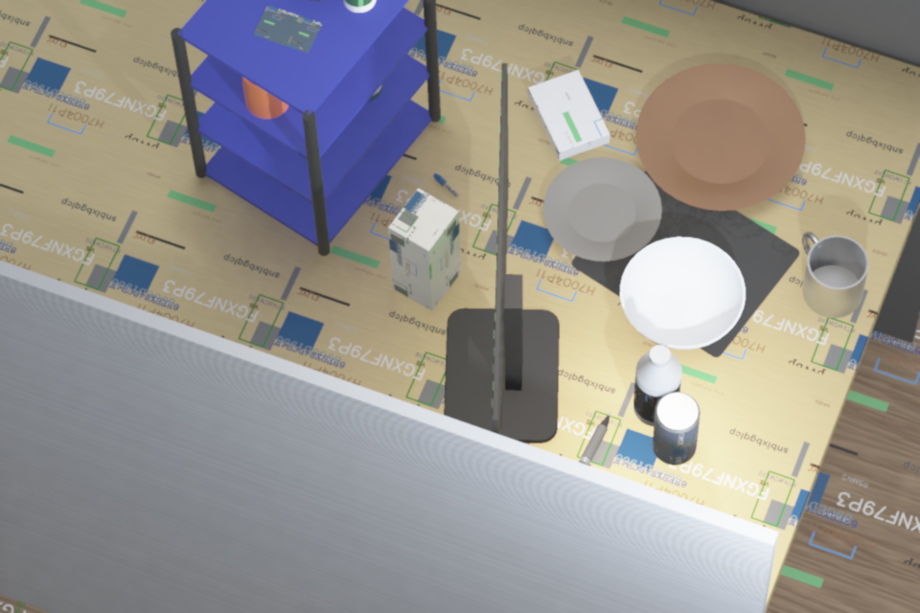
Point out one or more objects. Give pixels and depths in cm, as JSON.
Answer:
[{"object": "card", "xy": [287, 29], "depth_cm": 484.1}, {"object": "marker", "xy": [595, 442], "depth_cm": 496.9}]

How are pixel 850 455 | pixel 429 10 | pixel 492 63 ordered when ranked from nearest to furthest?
1. pixel 429 10
2. pixel 492 63
3. pixel 850 455

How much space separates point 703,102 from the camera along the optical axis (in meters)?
5.242

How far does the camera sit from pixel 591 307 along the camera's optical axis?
5.089 metres

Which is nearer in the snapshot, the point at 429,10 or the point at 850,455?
the point at 429,10

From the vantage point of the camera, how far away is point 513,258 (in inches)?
201.97

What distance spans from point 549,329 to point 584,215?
20.5 centimetres

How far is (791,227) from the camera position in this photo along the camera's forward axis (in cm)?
514.6

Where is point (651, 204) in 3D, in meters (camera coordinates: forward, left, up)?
(5.152, -0.293, 0.156)

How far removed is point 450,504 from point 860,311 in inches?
29.43

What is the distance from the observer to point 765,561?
451.0 centimetres

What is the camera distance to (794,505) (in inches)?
194.31

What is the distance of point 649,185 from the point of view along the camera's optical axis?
5.165 m

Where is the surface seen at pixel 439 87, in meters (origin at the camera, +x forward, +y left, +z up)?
(5.161, 0.032, 0.336)

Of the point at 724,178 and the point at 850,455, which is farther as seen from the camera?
the point at 850,455

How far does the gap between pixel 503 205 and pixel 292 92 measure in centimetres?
36.5

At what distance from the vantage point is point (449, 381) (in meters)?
5.026

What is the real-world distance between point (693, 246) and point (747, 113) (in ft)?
0.914
